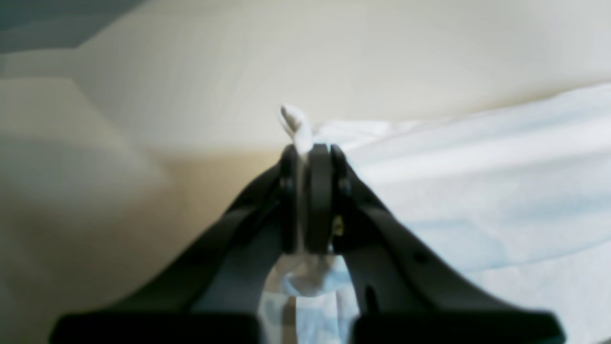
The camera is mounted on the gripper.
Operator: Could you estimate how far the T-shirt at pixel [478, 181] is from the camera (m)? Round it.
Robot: Approx. 0.15 metres.
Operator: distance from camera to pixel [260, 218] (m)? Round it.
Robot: Approx. 0.08 metres.
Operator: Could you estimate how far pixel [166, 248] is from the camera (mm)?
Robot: Approx. 216 millimetres.
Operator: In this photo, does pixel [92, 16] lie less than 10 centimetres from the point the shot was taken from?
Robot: No.
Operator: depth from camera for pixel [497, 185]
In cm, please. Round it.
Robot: Approx. 15 centimetres.
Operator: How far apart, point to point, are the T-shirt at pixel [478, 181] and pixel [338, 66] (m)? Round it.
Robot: Approx. 0.13 metres.
